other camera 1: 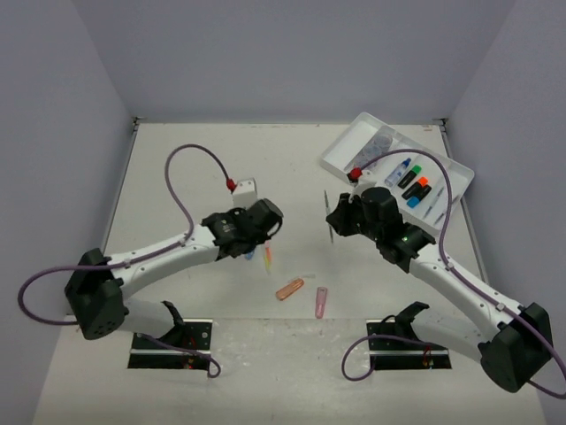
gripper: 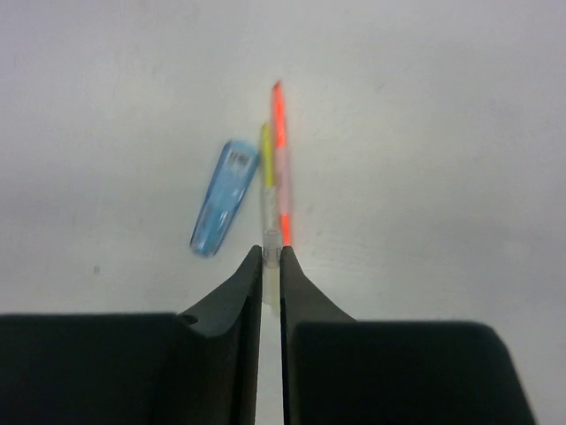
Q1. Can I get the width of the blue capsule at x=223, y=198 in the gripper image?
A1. Around 24 mm.

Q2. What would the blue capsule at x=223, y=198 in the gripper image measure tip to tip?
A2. Around 87 mm.

